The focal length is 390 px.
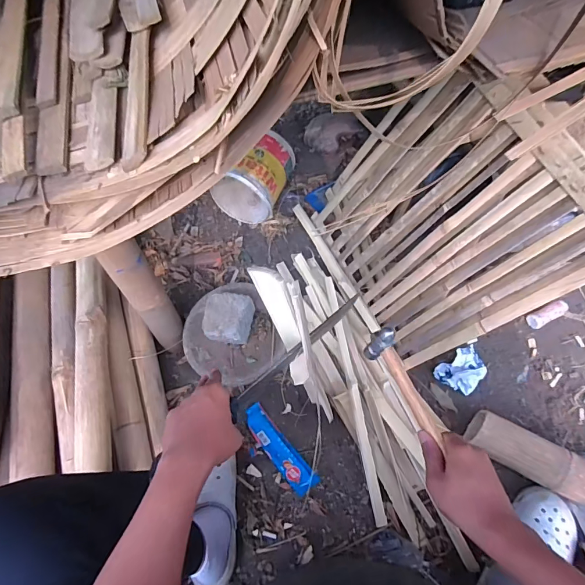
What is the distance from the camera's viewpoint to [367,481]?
79.2 cm

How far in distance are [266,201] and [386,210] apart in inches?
11.77

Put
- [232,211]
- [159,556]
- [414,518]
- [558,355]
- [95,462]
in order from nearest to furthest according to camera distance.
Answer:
[159,556] < [95,462] < [414,518] < [558,355] < [232,211]

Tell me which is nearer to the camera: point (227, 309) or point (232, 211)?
point (227, 309)

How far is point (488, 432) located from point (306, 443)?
35.4 centimetres

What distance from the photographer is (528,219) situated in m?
0.661

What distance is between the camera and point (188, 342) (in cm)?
90.1

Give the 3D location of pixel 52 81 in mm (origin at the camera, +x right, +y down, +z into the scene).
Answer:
(-232, -204, 378)

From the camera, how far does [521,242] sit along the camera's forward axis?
26.45 inches

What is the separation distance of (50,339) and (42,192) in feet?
2.002

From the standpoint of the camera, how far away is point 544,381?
0.858 meters

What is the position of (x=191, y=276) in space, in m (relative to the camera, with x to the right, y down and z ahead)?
(-0.271, -0.042, 1.043)

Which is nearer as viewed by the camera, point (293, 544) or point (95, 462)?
point (95, 462)

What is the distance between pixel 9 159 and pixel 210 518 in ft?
2.171

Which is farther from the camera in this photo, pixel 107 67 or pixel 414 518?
pixel 414 518

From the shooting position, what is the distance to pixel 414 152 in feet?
2.708

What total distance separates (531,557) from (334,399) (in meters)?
0.516

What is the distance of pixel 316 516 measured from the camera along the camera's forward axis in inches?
30.58

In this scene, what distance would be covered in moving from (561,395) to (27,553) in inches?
37.82

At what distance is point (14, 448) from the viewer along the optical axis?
689mm

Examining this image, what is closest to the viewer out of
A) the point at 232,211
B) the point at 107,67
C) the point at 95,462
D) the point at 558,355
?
the point at 107,67

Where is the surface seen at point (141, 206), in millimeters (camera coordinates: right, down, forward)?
(-129, -73, 330)

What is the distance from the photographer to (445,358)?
0.885 meters
